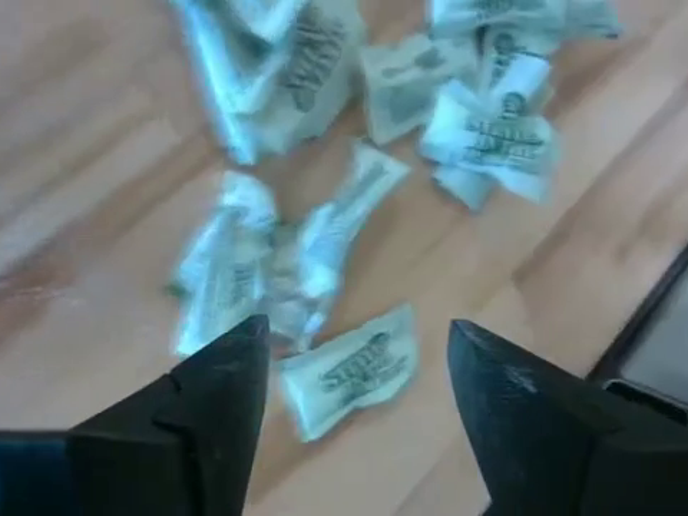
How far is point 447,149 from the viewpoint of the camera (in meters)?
0.179

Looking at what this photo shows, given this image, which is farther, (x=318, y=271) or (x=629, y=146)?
(x=629, y=146)

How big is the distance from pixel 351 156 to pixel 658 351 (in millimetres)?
266

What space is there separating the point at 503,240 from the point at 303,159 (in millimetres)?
108

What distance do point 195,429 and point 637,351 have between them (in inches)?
12.27

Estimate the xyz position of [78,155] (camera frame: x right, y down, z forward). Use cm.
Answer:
(-7.2, -2.8, 12.2)

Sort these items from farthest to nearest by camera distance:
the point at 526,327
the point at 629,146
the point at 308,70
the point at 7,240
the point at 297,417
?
the point at 629,146 > the point at 526,327 > the point at 297,417 > the point at 308,70 > the point at 7,240

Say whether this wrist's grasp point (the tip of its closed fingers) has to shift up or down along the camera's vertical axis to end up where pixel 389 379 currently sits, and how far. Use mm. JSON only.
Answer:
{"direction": "down", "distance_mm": 29}

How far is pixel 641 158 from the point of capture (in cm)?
26.7

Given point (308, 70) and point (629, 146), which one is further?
point (629, 146)

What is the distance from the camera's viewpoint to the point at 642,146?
26.6 centimetres

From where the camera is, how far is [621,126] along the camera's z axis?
25.3cm

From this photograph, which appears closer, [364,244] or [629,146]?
[364,244]

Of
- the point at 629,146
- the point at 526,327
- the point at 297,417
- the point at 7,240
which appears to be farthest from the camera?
the point at 629,146

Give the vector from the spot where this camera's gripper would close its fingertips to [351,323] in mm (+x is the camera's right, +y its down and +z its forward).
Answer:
(-2, 5, 69)

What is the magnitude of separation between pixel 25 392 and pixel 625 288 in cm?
29.8

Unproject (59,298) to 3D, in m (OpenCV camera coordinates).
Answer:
(-0.079, 0.011, 0.124)

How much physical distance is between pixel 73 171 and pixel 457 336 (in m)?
0.108

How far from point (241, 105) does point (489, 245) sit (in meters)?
0.131

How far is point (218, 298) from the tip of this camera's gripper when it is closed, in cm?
5.6

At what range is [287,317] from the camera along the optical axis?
0.156 m

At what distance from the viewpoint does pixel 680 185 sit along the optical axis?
29.5 cm

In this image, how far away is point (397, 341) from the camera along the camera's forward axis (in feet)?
0.620

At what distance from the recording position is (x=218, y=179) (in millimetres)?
143

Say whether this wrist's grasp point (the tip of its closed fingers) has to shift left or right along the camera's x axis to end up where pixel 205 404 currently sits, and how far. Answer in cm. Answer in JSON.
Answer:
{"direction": "left", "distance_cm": 2.5}

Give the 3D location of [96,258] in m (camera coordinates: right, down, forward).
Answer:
(-0.070, 0.000, 0.128)

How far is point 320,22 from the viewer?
0.463 feet
